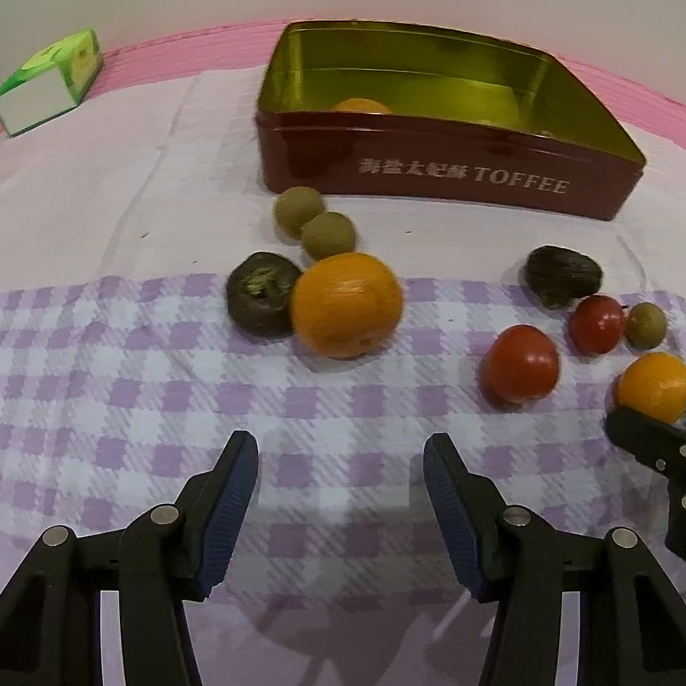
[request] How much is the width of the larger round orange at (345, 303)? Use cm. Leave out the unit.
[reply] 4
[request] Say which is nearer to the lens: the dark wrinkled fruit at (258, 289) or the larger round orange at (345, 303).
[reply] larger round orange
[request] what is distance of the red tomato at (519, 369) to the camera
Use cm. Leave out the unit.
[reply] 13
